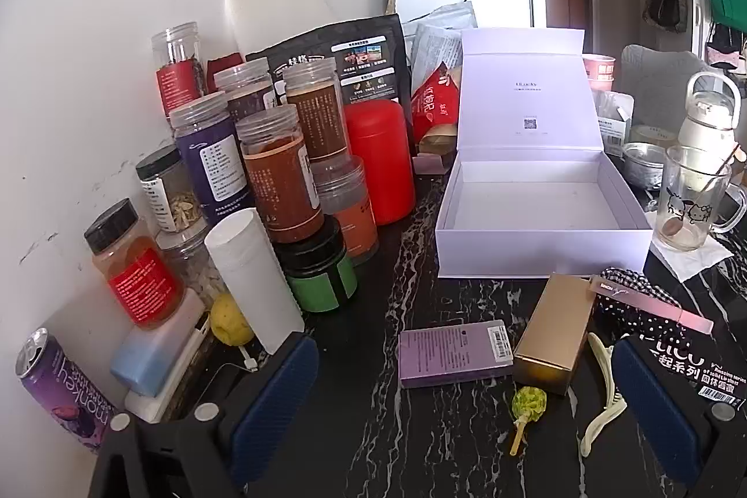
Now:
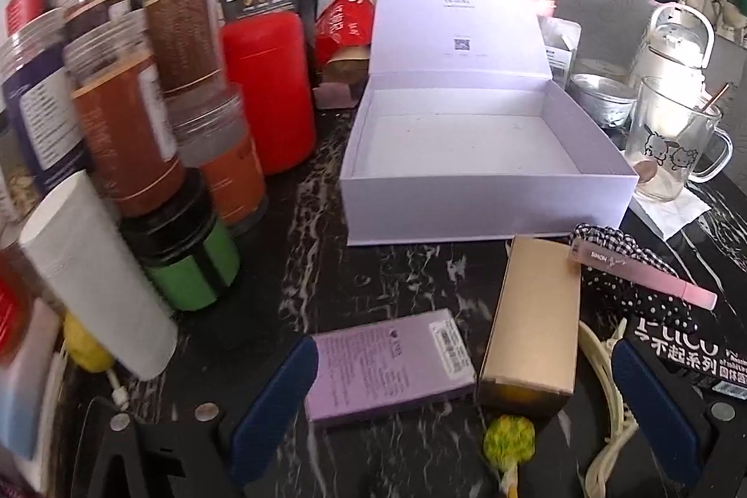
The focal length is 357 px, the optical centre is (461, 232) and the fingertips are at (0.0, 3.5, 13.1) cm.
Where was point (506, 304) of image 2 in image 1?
[537, 313]
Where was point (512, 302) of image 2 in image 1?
[541, 313]
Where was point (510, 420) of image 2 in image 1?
[530, 387]
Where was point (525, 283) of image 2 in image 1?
[552, 302]
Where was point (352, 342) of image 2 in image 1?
[435, 335]
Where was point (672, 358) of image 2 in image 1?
[661, 363]
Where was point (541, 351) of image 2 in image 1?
[556, 343]
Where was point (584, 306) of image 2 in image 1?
[600, 325]
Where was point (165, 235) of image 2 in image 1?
[308, 257]
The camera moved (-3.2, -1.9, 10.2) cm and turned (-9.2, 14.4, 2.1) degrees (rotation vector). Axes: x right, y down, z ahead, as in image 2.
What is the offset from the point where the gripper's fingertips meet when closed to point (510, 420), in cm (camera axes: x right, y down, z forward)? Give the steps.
Same point in image 1: (530, 387)
Lens distortion: large, but it mostly cancels out here
Without the rotation = (530, 387) rotated by (9.2, -14.4, -2.1) degrees = (442, 320)
Shift in y = 320 − 420 = -100 px
Pixels from centre = 320 − 232 = 88 px
Depth = (focal length × move down − pixels from centre × move ahead) / shift = (357 × (-1.9) − 88 × 10.2) / (-100) = (-678.3 − 897.6) / (-100) = -1575.9 / (-100) = 15.8 cm
Right of the camera ≈ 2.4 cm
Down from the camera ≈ 9.3 cm
From the fingertips = (right, down, depth) − fingertips = (2.4, 9.3, 15.8) − (0.0, 3.5, 13.1) = (2.4, 5.8, 2.7) cm
Is that point where the fingertips would close? no
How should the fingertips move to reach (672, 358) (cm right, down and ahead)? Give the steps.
Same point in image 1: (661, 363)
Lens distortion: large, but it mostly cancels out here
Without the rotation = (661, 363) rotated by (9.2, -14.4, -2.1) degrees = (553, 287)
Shift in x = 553 − 672 = -119 px
Pixels from centre = 553 − 461 = 92 px
Depth = (focal length × move right − pixels from centre × move ahead) / shift = (357 × (-3.2) − 92 × 10.2) / (-119) = (-1142.4 − 938.4) / (-119) = -2080.8 / (-119) = 17.5 cm
Right of the camera ≈ 12.5 cm
Down from the camera ≈ 7.5 cm
From the fingertips = (right, down, depth) − fingertips = (12.5, 7.5, 17.5) − (0.0, 3.5, 13.1) = (12.5, 4.0, 4.4) cm
Is that point where the fingertips would close? no
